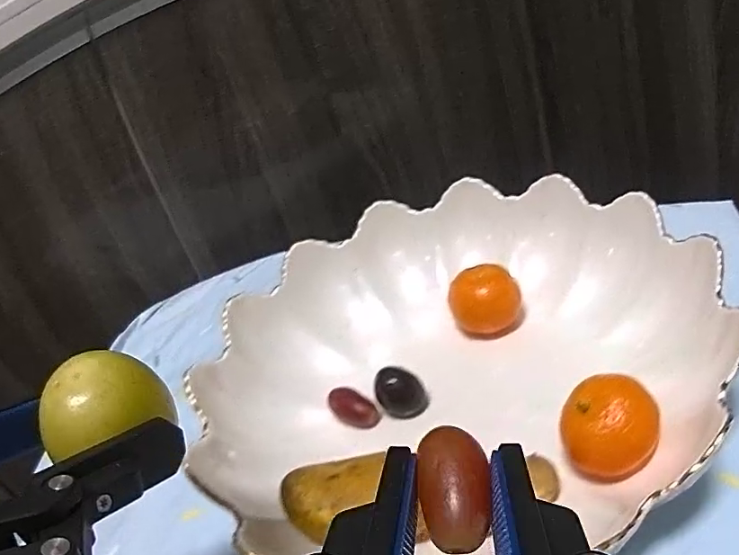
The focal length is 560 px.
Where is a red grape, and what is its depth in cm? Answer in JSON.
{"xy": [351, 408], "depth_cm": 29.9}
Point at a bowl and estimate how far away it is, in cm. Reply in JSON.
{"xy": [300, 309], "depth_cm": 34.7}
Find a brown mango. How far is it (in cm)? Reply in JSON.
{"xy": [336, 489], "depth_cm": 22.4}
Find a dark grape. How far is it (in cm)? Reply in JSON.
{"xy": [401, 392], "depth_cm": 29.3}
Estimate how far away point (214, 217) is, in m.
0.521
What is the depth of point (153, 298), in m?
0.528
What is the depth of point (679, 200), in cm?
49.7
